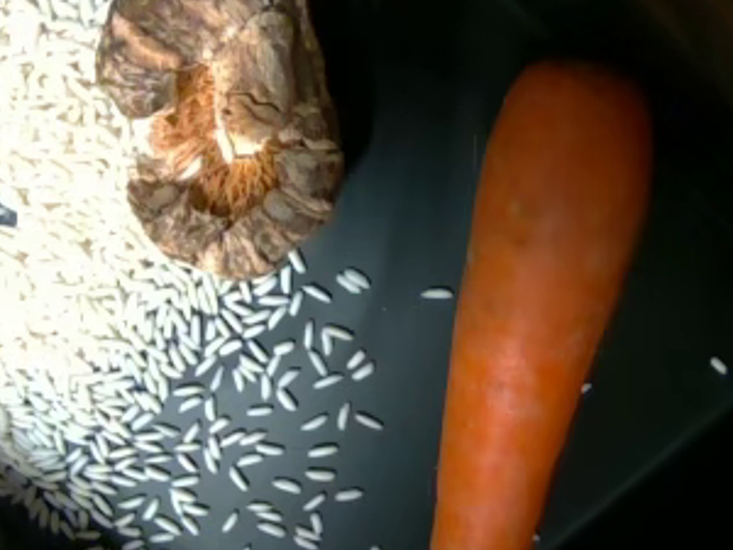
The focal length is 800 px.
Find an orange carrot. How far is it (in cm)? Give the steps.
Location: (528, 341)
Edge pixels: (453, 346), (586, 376)
Apparent size = √((586 − 453)² + (376 − 346)²) = 136 px
Physical size ≈ 2.6 cm
Distance = focal length × physical size / apparent size = 800 × 2.6 / 136 = 15.3 cm
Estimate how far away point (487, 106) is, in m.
0.16
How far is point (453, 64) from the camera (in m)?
0.16
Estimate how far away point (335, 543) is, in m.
0.20
